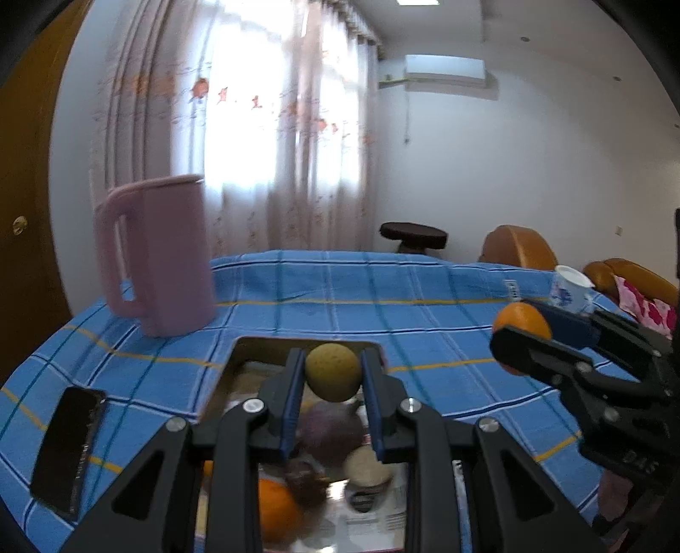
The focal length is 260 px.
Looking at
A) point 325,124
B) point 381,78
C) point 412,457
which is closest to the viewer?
point 412,457

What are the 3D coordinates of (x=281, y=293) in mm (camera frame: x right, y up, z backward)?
(-84, -4, -421)

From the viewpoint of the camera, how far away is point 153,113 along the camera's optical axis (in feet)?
1.925

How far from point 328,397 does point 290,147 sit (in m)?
1.412

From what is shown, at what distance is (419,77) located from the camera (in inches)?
71.06

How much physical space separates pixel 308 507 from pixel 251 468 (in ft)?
0.432

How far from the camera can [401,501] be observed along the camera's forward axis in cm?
13.7

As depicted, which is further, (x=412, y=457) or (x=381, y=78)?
(x=381, y=78)

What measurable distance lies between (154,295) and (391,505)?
34.2 cm

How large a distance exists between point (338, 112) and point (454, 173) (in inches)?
49.45

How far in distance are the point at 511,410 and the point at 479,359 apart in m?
0.093

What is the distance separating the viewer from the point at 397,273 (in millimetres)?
449

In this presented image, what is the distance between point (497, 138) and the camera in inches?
70.19

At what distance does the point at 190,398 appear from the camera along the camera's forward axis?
0.213m

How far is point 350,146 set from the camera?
1.914 metres

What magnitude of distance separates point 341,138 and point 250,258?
1.770 m

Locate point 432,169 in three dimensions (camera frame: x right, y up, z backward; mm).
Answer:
(974, 1183, -2213)

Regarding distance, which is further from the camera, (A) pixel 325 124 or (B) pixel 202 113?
(A) pixel 325 124

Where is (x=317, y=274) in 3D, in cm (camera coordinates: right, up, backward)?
(-2.5, 2.8, -43.9)

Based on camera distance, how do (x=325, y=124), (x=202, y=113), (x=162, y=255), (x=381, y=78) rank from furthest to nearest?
(x=381, y=78), (x=325, y=124), (x=202, y=113), (x=162, y=255)

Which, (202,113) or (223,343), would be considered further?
(202,113)

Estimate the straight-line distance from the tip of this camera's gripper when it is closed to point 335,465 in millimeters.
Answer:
101

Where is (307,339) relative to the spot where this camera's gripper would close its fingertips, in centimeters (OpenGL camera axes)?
(-2.5, -1.4, -12.7)

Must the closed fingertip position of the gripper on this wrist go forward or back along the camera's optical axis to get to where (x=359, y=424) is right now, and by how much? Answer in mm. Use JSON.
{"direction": "forward", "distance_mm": 39}

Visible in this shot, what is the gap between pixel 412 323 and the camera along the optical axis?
373 millimetres

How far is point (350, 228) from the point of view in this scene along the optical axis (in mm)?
2181

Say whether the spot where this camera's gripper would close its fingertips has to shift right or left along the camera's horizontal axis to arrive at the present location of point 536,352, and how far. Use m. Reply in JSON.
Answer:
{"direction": "right", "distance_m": 0.088}
